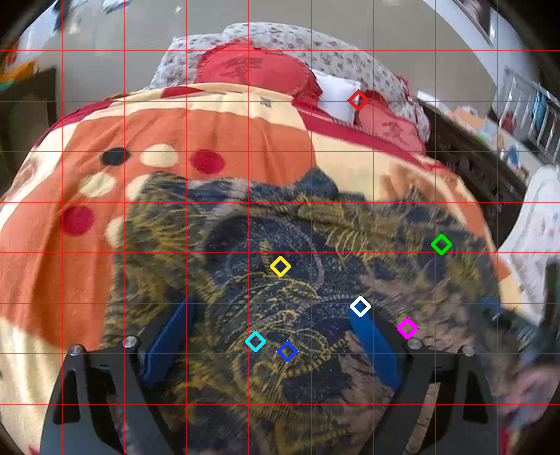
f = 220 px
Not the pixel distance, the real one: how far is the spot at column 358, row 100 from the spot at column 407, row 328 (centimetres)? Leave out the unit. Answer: 87.1
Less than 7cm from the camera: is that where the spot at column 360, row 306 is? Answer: no
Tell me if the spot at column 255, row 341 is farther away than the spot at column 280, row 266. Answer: no
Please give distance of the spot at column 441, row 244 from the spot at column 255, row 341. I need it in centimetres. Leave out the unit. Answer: 22.9
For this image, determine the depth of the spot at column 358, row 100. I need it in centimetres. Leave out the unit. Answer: 67.9
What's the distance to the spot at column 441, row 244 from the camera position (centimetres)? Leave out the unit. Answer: 19.2
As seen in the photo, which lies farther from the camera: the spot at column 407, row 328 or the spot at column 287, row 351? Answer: spot at column 407, row 328
